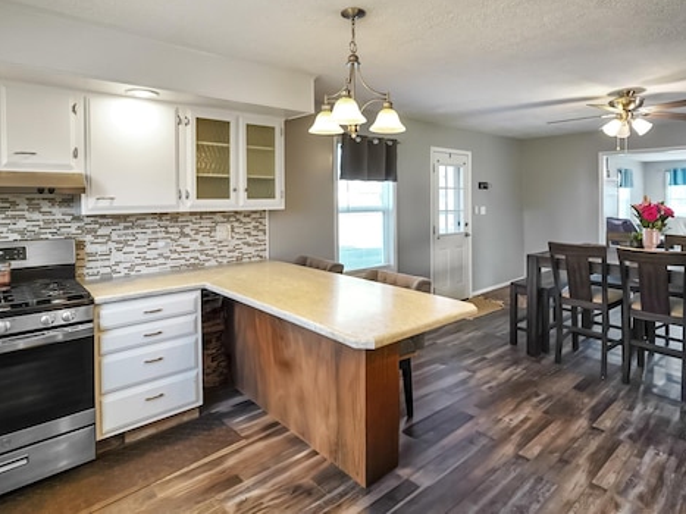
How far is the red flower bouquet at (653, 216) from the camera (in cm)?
352.3
